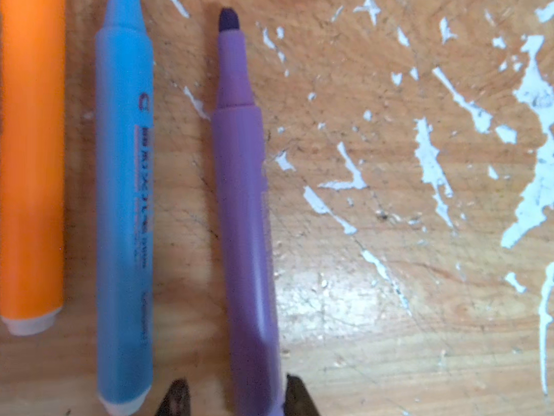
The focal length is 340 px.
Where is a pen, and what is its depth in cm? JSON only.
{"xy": [125, 52], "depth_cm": 8.7}
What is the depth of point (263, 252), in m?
0.099
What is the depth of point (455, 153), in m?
0.121
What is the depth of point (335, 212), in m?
0.116
